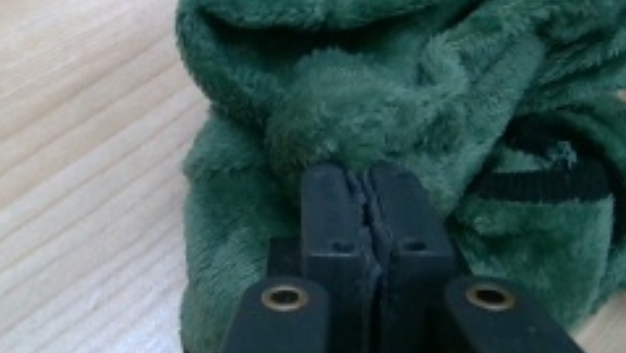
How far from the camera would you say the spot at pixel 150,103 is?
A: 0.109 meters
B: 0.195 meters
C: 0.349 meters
B: 0.195 meters
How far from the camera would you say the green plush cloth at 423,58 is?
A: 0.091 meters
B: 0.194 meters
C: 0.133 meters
C: 0.133 meters
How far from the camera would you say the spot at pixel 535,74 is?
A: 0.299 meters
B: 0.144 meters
B: 0.144 meters
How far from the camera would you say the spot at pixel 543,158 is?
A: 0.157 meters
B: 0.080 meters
A: 0.157 meters
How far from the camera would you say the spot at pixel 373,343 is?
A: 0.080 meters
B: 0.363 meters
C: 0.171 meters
A: 0.080 meters
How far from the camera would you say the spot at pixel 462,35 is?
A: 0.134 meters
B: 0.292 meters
A: 0.134 meters
